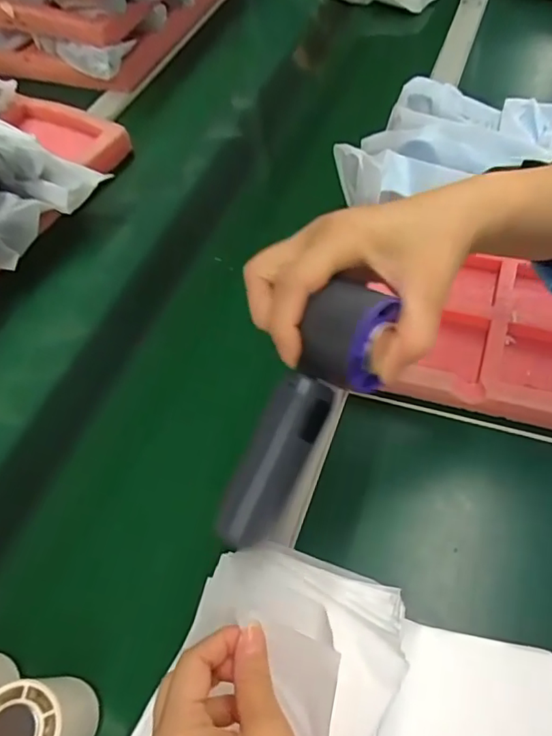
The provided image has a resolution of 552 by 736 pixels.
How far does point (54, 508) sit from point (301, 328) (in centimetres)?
38.5

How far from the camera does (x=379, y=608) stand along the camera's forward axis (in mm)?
353

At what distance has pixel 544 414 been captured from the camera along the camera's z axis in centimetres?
42.7

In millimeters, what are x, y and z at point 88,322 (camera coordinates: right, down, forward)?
(-233, -53, 719)

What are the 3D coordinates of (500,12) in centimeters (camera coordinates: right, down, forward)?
(38.8, -60.0, 93.6)

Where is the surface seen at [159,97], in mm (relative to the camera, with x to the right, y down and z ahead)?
(-175, -419, 906)

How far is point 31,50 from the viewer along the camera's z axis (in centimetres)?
86.6

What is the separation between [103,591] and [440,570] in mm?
331

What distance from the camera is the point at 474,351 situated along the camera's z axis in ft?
1.584

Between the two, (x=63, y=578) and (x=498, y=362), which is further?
(x=63, y=578)

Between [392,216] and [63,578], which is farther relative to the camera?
[63,578]

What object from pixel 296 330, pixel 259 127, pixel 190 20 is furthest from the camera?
pixel 259 127

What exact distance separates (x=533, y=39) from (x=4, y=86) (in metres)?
0.805

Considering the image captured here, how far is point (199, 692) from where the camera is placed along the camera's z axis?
25.8cm

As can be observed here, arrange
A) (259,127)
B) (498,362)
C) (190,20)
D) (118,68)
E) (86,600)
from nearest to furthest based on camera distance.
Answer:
(498,362) → (86,600) → (118,68) → (190,20) → (259,127)

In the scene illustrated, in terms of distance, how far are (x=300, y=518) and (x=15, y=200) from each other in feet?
1.486

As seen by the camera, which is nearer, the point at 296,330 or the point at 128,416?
the point at 296,330

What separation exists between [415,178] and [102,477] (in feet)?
1.411

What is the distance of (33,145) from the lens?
607mm

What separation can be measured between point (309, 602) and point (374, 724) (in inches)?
3.18

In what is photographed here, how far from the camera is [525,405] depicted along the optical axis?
42.9 centimetres

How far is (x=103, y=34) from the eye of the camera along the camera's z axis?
77.8 centimetres

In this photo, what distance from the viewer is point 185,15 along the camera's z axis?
0.890 m
